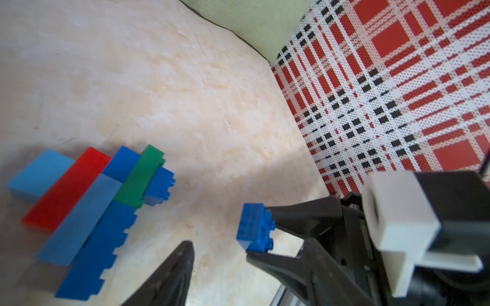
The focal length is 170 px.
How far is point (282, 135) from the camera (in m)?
0.51
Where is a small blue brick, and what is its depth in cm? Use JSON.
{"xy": [257, 223], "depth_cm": 14.5}
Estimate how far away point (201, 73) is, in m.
0.35
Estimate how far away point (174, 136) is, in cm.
25.2
